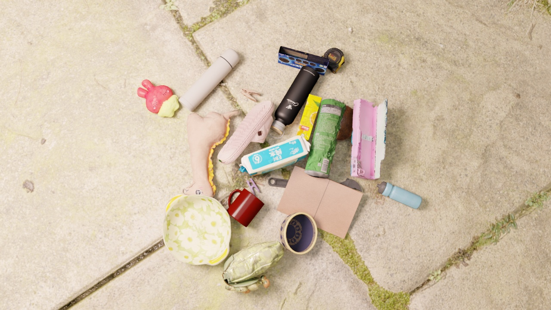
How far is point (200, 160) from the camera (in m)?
1.103
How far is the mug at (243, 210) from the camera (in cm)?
111.3
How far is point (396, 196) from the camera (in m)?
1.116
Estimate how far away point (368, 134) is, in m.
1.083
